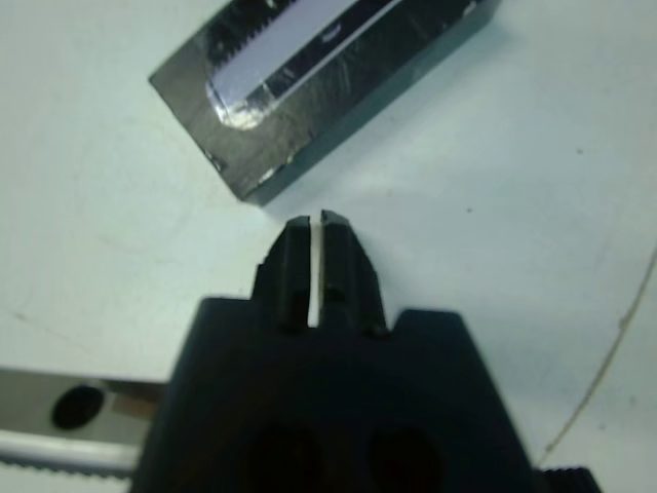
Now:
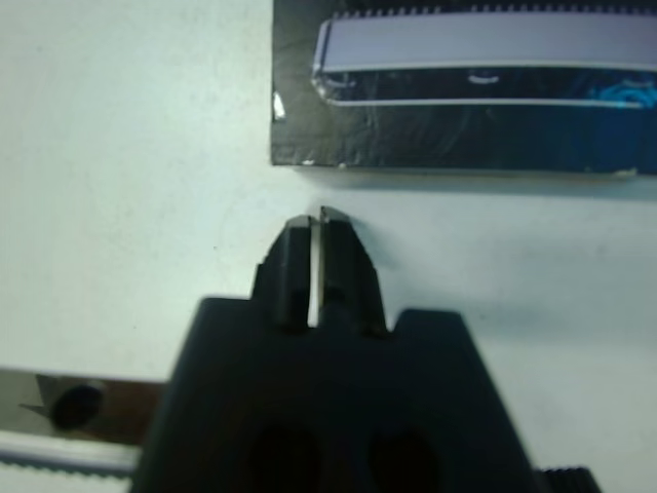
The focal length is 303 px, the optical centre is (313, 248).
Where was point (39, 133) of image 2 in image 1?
out of view
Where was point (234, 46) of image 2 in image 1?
[132, 24]
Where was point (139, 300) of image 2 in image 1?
[19, 238]
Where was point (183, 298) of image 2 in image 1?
[59, 237]
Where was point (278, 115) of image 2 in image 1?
moved
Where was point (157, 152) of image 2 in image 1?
[57, 103]
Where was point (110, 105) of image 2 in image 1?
[27, 63]
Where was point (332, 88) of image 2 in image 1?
moved
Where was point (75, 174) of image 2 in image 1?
out of view
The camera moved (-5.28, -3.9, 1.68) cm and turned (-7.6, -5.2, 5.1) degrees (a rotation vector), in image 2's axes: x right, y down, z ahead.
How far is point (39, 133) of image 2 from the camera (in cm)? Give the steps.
Match in image 1: out of view, so can't triangulate
Depth ≈ 14.0 cm
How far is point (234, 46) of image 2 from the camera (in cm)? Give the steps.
Match in image 1: (132, 24)
Lens distortion: small
With the camera's turn undone = (132, 24) rotated by (7.6, 5.2, -5.1) degrees = (129, -12)
Disparity in x = 129 - 234 = -105 px
Pixels from centre = 129 - 313 = -184 px
Depth = (focal length · move right - pixels from centre · move ahead) / disparity = (303 · (-5.28) - (-184) · 1.68) / (-105) = (-1599.84 - (-309.12)) / (-105) = -1290.72 / (-105) = 12.3 cm
